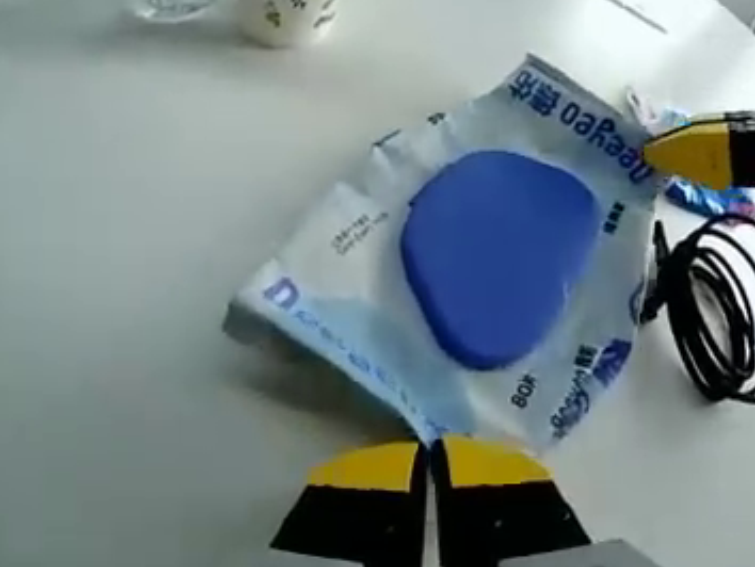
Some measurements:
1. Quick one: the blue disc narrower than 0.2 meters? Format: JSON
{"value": true}
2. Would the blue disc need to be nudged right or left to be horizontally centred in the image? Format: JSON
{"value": "left"}
